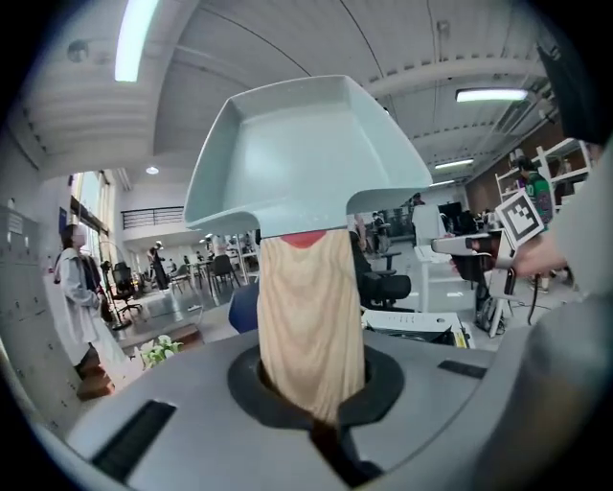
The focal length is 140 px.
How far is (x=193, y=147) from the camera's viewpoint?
173.2 centimetres

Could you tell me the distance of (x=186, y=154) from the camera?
5.556 ft

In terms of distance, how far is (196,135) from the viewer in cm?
152.8

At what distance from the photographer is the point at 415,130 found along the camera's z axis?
2.076 metres

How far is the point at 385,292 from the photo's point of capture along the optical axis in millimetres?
1313

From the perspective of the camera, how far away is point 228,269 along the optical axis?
9.744ft

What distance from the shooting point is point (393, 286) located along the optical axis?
1.378 metres

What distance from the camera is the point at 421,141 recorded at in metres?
2.368

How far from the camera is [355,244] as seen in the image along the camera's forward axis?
65.38 inches

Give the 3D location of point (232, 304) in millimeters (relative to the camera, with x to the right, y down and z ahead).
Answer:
(-560, 415, 956)
